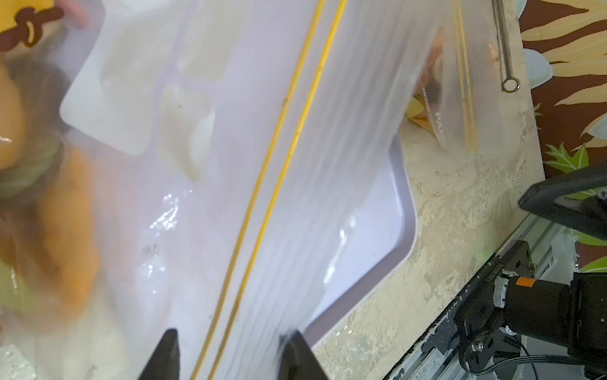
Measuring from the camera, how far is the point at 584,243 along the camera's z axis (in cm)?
70.0

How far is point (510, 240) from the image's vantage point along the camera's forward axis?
54.0 centimetres

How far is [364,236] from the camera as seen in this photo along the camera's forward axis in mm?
319

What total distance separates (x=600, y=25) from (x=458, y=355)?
50.3cm

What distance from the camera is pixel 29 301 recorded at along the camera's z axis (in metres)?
0.11

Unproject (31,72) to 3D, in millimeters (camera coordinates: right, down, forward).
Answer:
(-90, -36, 94)

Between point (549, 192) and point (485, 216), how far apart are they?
30.9 cm

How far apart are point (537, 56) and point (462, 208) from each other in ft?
1.20

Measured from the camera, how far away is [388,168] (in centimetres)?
34.9

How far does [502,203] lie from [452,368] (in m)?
0.22

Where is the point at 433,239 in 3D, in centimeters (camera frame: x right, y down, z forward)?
(13.3, 4.7, 40.7)

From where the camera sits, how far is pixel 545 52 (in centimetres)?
64.2

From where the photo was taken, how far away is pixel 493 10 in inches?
20.51

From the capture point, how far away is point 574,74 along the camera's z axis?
62.9cm

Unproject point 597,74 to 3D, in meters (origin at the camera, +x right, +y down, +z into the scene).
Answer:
(0.436, -0.170, 0.613)

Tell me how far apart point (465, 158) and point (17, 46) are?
0.46 metres

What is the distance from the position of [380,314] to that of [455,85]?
19.7 cm

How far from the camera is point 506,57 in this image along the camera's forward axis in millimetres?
532
